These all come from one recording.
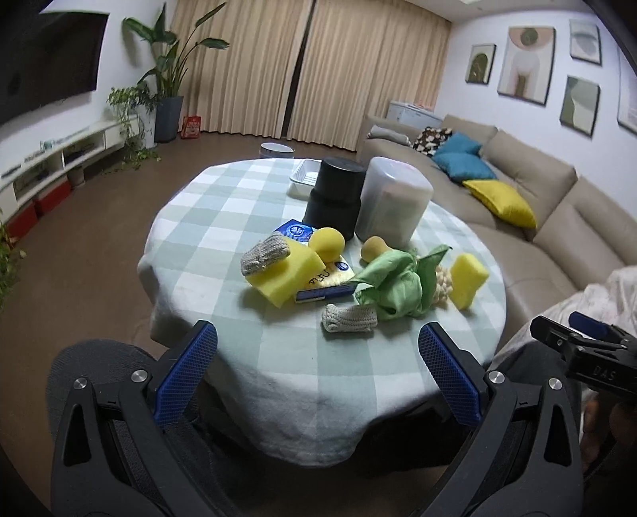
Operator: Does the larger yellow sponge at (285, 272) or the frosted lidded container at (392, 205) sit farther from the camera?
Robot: the frosted lidded container
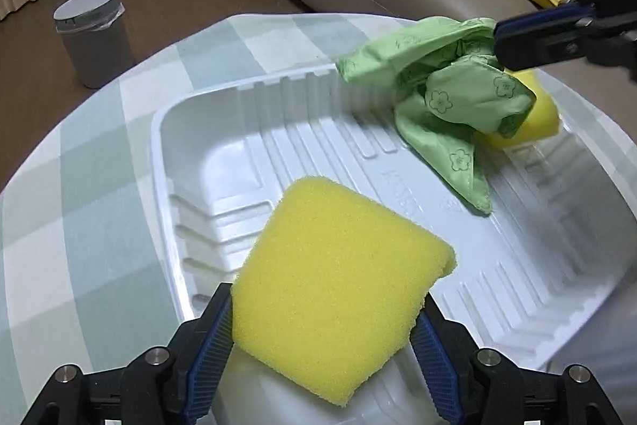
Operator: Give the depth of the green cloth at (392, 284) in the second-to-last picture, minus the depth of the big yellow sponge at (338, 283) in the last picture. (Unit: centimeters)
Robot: 14.8 cm
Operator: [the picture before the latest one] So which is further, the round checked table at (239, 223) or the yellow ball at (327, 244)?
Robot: the round checked table
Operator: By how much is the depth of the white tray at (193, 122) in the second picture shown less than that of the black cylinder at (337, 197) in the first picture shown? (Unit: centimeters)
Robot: 17.4 cm
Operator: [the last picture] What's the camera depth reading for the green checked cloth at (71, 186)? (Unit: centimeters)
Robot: roughly 16.1 cm
